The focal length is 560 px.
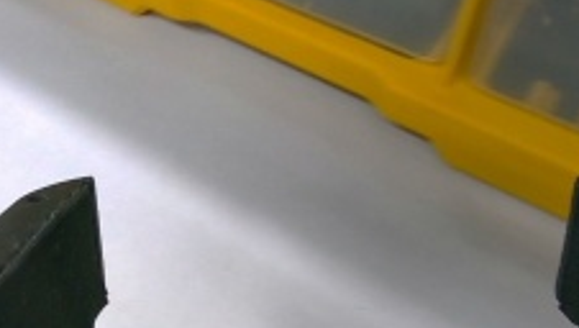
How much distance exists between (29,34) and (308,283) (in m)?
0.159

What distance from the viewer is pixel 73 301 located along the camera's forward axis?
0.083 metres

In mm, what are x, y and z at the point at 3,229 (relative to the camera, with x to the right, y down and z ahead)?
(-39, 9, 75)

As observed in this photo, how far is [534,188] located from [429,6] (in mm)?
64

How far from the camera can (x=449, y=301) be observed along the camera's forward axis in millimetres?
158

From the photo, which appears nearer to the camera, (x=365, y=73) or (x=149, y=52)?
(x=365, y=73)

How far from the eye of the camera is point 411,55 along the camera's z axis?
18.2 centimetres

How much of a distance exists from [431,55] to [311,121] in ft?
0.157

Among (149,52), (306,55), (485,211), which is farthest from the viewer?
(149,52)

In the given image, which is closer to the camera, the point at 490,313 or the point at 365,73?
the point at 490,313

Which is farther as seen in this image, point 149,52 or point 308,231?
point 149,52

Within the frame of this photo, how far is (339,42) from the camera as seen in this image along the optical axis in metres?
0.191

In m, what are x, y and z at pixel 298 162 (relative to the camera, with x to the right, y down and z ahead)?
(0.003, 0.000, 0.189)

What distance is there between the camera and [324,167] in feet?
0.615

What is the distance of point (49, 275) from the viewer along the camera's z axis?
7.6 cm

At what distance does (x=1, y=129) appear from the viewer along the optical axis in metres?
0.197

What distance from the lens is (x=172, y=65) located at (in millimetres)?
218

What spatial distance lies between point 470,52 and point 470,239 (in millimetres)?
56

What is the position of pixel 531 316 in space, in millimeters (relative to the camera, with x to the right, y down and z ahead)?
(68, 43, 156)

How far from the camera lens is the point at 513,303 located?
6.22 inches

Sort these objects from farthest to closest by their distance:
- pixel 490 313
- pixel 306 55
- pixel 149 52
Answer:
pixel 149 52 > pixel 306 55 > pixel 490 313

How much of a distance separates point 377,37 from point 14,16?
0.157 meters

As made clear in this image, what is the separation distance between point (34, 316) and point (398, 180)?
132mm
